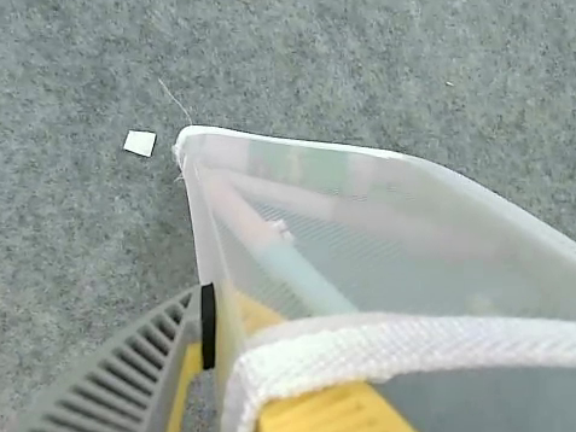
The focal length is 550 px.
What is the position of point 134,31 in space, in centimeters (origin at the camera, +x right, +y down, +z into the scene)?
(-8.0, -9.6, 28.2)

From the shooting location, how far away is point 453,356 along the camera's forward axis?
10.2cm

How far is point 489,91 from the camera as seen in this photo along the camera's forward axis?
335 millimetres

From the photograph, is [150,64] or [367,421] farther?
[150,64]

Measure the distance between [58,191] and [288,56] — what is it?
0.142 meters

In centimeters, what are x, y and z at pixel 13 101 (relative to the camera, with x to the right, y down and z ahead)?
(-13.6, -5.7, 26.4)

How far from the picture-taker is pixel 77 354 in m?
0.267

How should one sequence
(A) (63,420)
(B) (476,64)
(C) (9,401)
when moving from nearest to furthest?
(A) (63,420), (C) (9,401), (B) (476,64)

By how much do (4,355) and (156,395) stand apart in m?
0.206

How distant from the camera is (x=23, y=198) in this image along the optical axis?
26.3cm

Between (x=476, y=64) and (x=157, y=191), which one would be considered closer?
(x=157, y=191)

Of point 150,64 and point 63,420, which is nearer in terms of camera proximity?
point 63,420

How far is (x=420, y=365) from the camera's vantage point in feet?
0.327

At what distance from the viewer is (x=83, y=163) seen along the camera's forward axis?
27.2 centimetres

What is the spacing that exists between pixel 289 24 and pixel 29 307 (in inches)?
7.92

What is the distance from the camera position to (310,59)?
1.005ft

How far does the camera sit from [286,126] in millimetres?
301

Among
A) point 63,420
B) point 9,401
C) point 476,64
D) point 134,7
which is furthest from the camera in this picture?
point 476,64

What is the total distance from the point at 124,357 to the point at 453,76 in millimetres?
283

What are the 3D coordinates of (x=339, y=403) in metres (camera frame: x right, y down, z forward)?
(0.008, 0.031, 0.092)

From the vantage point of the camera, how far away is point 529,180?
1.115 feet

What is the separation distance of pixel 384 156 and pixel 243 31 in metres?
0.102

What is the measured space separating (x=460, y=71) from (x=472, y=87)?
0.012m
